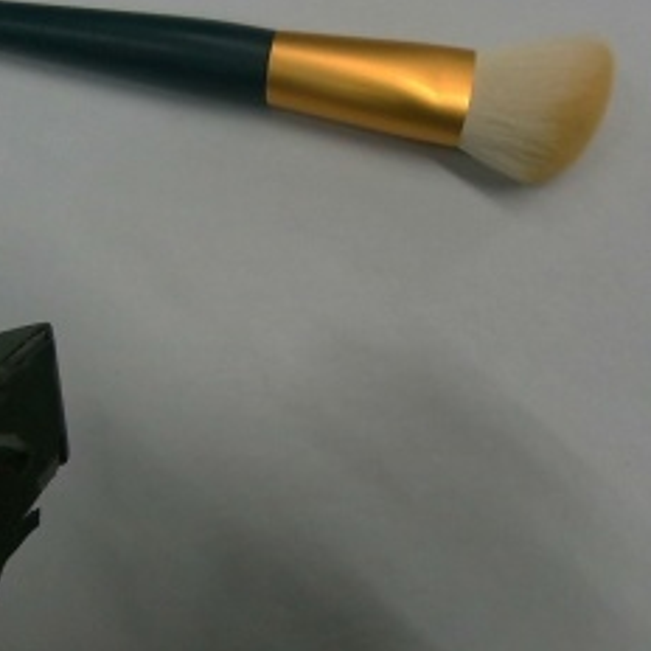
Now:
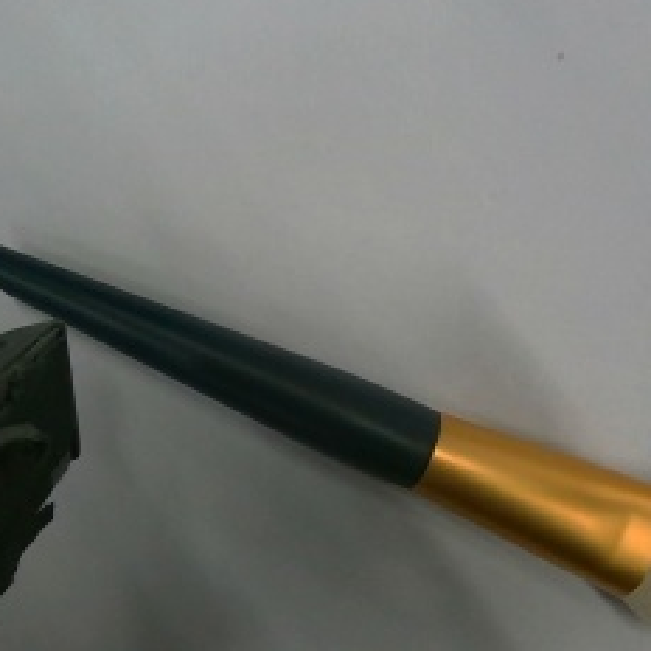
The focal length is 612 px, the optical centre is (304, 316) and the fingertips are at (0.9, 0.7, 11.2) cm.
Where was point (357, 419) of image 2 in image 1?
[205, 42]
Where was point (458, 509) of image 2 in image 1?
[302, 105]
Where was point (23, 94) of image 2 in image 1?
out of view
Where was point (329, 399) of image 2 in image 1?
[180, 33]
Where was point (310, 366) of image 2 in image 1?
[163, 18]
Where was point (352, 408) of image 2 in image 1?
[199, 35]
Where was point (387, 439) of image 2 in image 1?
[228, 49]
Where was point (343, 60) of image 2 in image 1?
out of view
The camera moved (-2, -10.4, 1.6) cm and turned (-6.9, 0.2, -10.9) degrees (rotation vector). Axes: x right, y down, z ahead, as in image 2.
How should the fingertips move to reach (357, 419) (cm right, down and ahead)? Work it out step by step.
Match in image 1: (205, 42)
Lens distortion: small
Without the rotation = (205, 42) rotated by (6.9, -0.2, 10.9) degrees = (261, -67)
Shift in y = -67 − 419 = -486 px
Pixels from centre = -67 − 316 = -383 px
Depth = (focal length × move down − pixels from centre × move ahead) / shift = (612 × (-10.4) − (-383) × 1.6) / (-486) = (-6364.8 − (-612.8)) / (-486) = -5752 / (-486) = 11.8 cm
Right of the camera = (x − centre x) × depth / focal length = (357 − 304) × 11.8 / 612 = 1.0 cm
Down from the camera = (y − centre y) × depth / focal length = (419 − 316) × 11.8 / 612 = 2.0 cm
From the fingertips = (right, down, depth) − fingertips = (1.0, 2.0, 11.8) − (0.9, 0.7, 11.2) = (0.1, 1.3, 0.6) cm
Between the fingers? maybe
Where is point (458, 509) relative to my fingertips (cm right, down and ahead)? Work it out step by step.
Match in image 1: (302, 105)
Lens distortion: small
Without the rotation = (302, 105) rotated by (6.9, -0.2, 10.9) degrees = (349, 22)
Shift in y = 22 − 509 = -487 px
Pixels from centre = 22 − 316 = -294 px
Depth = (focal length × move down − pixels from centre × move ahead) / shift = (612 × (-10.4) − (-294) × 1.6) / (-487) = (-6364.8 − (-470.4)) / (-487) = -5894.4 / (-487) = 12.1 cm
Right of the camera = (x − centre x) × depth / focal length = (458 − 304) × 12.1 / 612 = 3.0 cm
Down from the camera = (y − centre y) × depth / focal length = (509 − 316) × 12.1 / 612 = 3.8 cm
From the fingertips = (right, down, depth) − fingertips = (3.0, 3.8, 12.1) − (0.9, 0.7, 11.2) = (2.1, 3.1, 0.9) cm
Between the fingers? no
